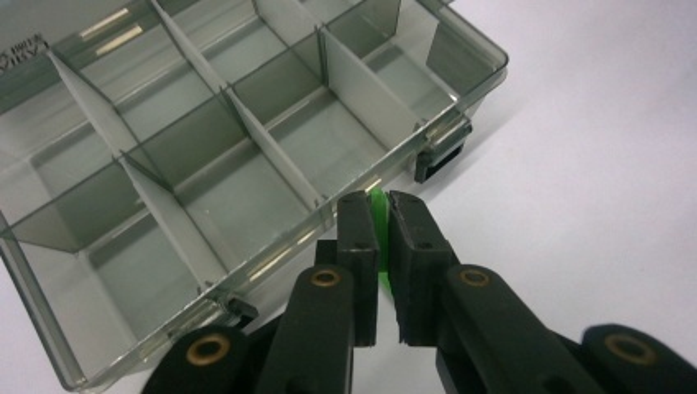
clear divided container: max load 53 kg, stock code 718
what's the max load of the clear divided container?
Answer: 53 kg
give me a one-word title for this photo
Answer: gripping
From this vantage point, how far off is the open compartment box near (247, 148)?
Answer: Roughly 17.6 centimetres
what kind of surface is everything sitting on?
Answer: a plain white surface
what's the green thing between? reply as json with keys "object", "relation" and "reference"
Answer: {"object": "green thing", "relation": "between", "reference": "black gripper fingers"}
